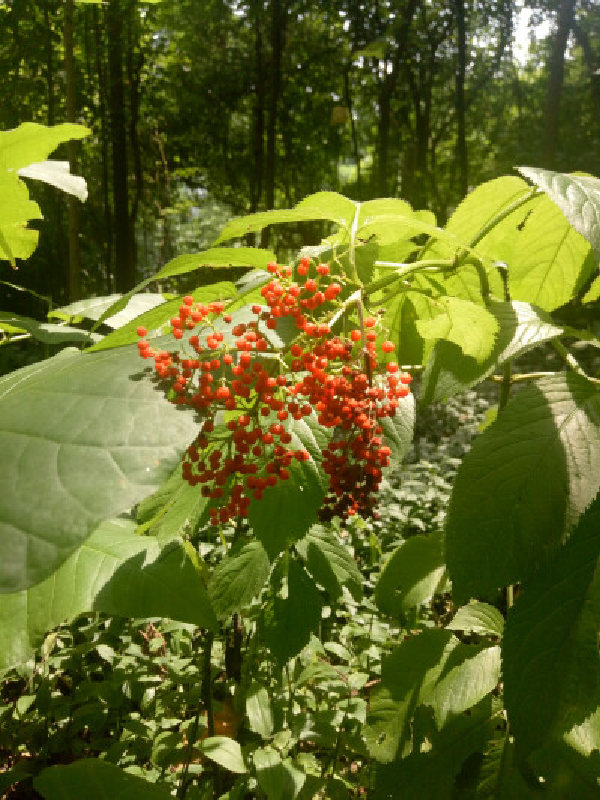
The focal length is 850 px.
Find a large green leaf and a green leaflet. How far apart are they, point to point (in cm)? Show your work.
Large green leaf: pixel (194, 264), depth ~ 30.7 cm
Green leaflet: pixel (161, 315), depth ~ 30.7 cm
Offset across the image ~ 2.2 cm
Depth offset = 30.7 - 30.7 = 0.0 cm
Distance = sqrt(offset across the image**2 + depth offset**2) = sqrt(2.2**2 + 0.0**2) = 2.2 cm
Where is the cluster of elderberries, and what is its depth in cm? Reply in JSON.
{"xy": [281, 393], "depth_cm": 31.5}
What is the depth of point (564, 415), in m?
0.305
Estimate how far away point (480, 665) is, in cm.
39.0
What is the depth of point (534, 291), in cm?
38.7
